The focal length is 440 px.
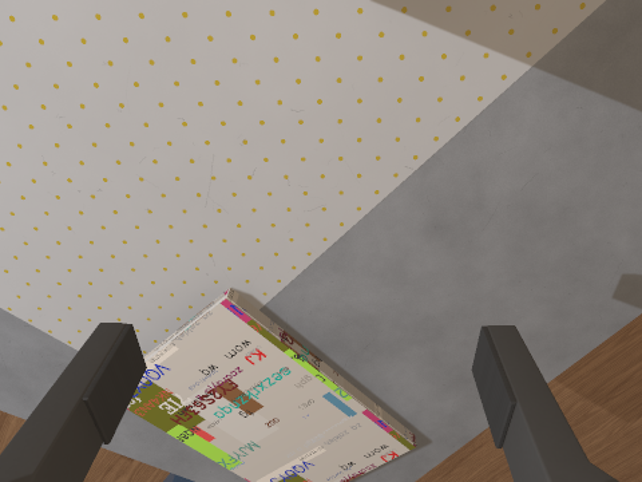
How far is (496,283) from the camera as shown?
0.985 feet

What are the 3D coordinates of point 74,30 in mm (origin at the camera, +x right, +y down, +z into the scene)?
(-125, -108, 230)

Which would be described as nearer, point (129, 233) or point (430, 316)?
point (129, 233)

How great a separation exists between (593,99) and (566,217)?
0.073m

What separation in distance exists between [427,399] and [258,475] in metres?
0.172

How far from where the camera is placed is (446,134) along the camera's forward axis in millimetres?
249

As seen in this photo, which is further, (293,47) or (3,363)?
(3,363)

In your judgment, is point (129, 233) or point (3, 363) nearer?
point (129, 233)

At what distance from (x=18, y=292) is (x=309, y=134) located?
0.783ft

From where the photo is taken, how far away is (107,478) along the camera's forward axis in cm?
156.1

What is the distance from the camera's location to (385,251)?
0.954ft

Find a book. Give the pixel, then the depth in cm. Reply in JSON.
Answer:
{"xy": [262, 400], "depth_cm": 35.3}

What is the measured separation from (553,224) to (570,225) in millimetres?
11

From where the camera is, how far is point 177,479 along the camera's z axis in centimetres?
144.7

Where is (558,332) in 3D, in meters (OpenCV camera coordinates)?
(0.177, 0.068, 0.321)

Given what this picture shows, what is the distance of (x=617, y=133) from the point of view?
0.802 feet

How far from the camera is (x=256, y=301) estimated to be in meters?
0.317

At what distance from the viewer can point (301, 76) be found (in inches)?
9.32
